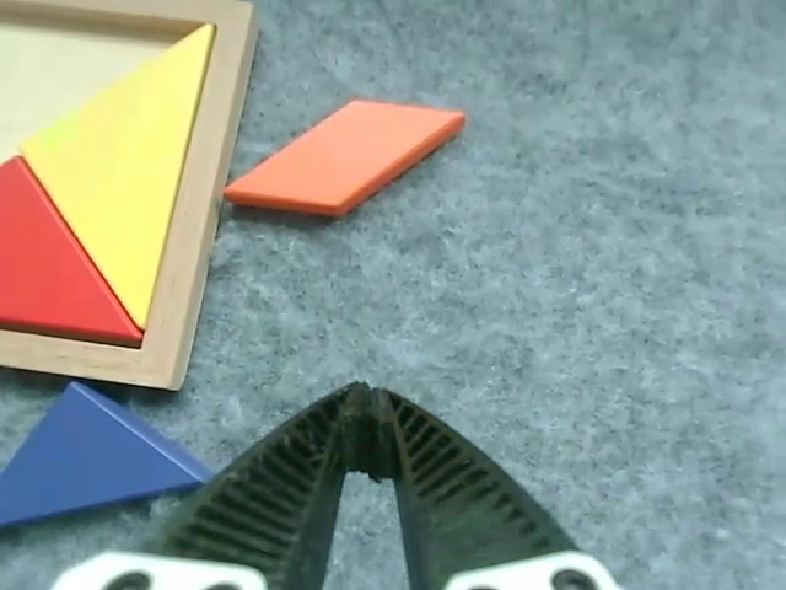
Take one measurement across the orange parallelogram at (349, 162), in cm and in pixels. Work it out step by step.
Actual size ≈ 2.7 cm
Edge pixels: (321, 122), (371, 194)
Apparent size = √((371 − 321)² + (194 − 122)²) = 88 px
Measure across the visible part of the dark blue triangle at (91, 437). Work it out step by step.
Actual size ≈ 3.2 cm
Edge pixels: (80, 383), (106, 503)
Apparent size = √((106 − 80)² + (503 − 383)²) = 123 px
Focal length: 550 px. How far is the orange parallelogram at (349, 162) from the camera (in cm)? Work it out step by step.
Depth = focal length × actual size / apparent size = 550 × 2.7 / 88 = 16.9 cm
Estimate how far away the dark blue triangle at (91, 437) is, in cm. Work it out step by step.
Depth = focal length × actual size / apparent size = 550 × 3.2 / 123 = 14.3 cm
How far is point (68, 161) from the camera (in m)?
0.162
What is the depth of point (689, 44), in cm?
18.1
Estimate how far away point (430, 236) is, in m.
0.167
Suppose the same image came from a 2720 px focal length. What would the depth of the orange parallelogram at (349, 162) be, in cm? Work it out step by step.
Depth = focal length × actual size / apparent size = 2720 × 2.7 / 88 = 83.5 cm
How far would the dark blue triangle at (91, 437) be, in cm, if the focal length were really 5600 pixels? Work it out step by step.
Depth = focal length × actual size / apparent size = 5600 × 3.2 / 123 = 145.7 cm
